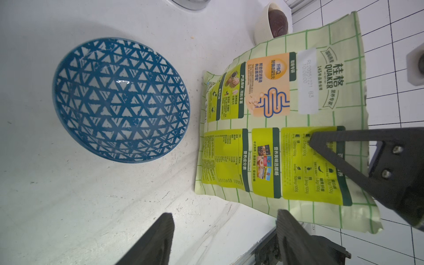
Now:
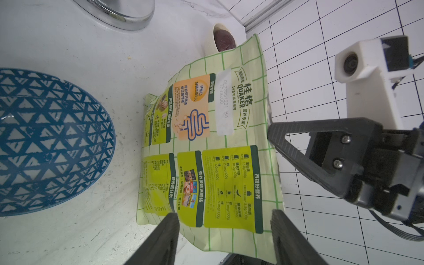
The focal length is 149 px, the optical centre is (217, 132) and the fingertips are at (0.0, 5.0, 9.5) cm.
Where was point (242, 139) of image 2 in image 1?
[327, 119]
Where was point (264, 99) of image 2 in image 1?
[361, 81]
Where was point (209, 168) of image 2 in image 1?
[287, 144]
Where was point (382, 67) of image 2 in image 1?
out of view
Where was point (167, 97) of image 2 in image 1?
[239, 74]
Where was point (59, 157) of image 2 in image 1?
[143, 122]
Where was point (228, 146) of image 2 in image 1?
[311, 125]
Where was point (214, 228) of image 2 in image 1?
[294, 200]
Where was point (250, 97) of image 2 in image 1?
[341, 78]
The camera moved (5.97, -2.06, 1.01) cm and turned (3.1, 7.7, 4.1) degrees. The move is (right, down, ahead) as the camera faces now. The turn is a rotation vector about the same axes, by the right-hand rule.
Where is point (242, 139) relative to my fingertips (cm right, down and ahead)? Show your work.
In image 1: (327, 119)
Lens distortion: small
With the camera's turn undone = (327, 119) rotated by (-3.1, -7.7, -4.1) degrees = (298, 121)
Disparity in x = 298 - 242 = 56 px
Pixels from centre = 298 - 217 = 81 px
Depth = (focal length * move right - pixels from centre * move ahead) / disparity = (149 * 5.97 - 81 * 1.01) / 56 = (889.53 - 81.81) / 56 = 807.72 / 56 = 14.4 cm
Right of the camera = (x - centre x) * depth / focal length = (242 - 217) * 14.4 / 149 = 2.4 cm
Down from the camera = (y - centre y) * depth / focal length = (139 - 132) * 14.4 / 149 = 0.7 cm
From the fingertips = (right, down, depth) - fingertips = (2.4, 0.7, 14.4) - (0.0, 5.0, 9.5) = (2.4, -4.3, 4.9) cm
Would closing now pinch that exact spot? no
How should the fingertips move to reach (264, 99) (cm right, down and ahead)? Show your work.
In image 1: (361, 81)
Lens distortion: small
With the camera's turn undone = (361, 81) rotated by (-3.1, -7.7, -4.1) degrees = (321, 86)
Disparity in x = 321 - 264 = 57 px
Pixels from centre = 321 - 217 = 104 px
Depth = (focal length * move right - pixels from centre * move ahead) / disparity = (149 * 5.97 - 104 * 1.01) / 57 = (889.53 - 105.04) / 57 = 784.49 / 57 = 13.8 cm
Right of the camera ≈ 4.3 cm
Down from the camera ≈ -2.8 cm
From the fingertips = (right, down, depth) - fingertips = (4.3, -2.8, 13.8) - (0.0, 5.0, 9.5) = (4.3, -7.8, 4.3) cm
Would closing now pinch that exact spot? no
